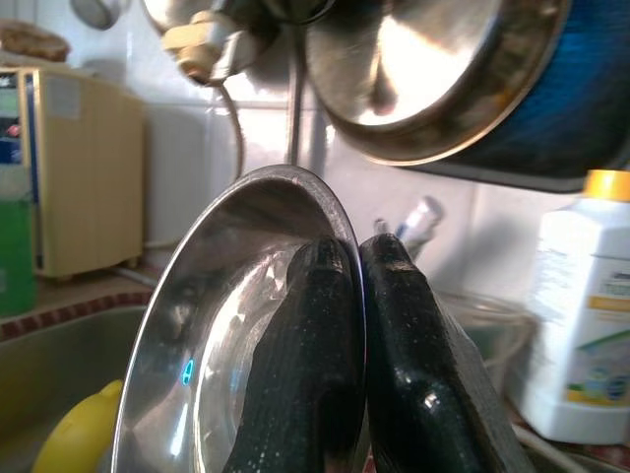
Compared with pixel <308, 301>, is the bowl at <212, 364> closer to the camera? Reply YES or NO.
NO.

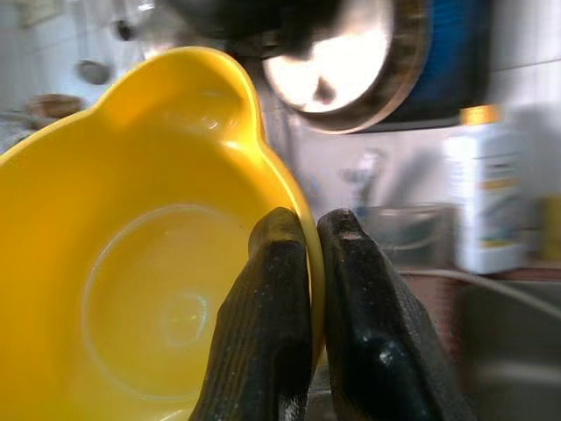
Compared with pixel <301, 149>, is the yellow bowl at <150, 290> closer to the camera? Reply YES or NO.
YES.

